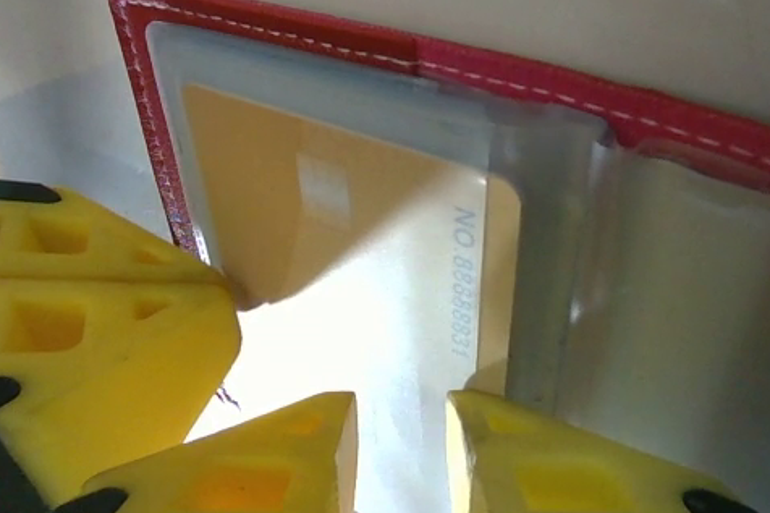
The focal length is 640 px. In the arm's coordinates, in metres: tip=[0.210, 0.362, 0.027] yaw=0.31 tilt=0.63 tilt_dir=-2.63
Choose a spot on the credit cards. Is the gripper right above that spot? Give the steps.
Credit cards: pixel (353, 243)
Where the gripper would land: (420, 404)
Offset right in the picture ≈ -0.012 m
Offset up in the picture ≈ 0.026 m
Picture right, in the arm's axes = (cos(yaw), sin(yaw)) = (cos(0.31), sin(0.31)) = (0.952, 0.305)
Picture up, in the arm's axes = (-sin(yaw), cos(yaw)) = (-0.305, 0.952)
Move = offset right × picture right + offset up × picture up = -0.012 × (0.952, 0.305) + 0.026 × (-0.305, 0.952) = (-0.019, 0.021) m
Target = tip + move = (0.210, 0.362) + (-0.019, 0.021) = (0.191, 0.383) m
Length of the move = √((-0.019)² + 0.021²) = 0.028 m
Lined up (within 0.02 m)? 0.028 ≥ 0.02, so no
